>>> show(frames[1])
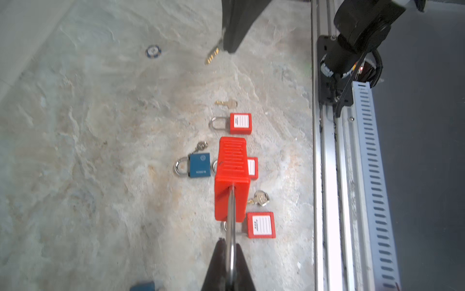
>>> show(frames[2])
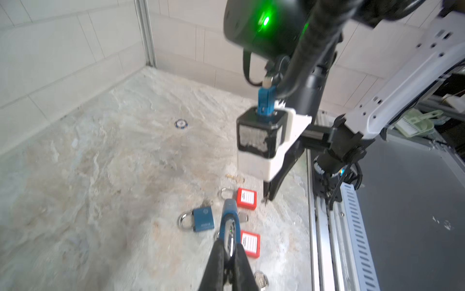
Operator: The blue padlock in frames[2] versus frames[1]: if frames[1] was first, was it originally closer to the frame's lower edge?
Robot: No.
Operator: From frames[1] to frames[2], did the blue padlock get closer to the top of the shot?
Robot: No.
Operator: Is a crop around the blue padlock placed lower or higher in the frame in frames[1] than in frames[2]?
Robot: Higher.
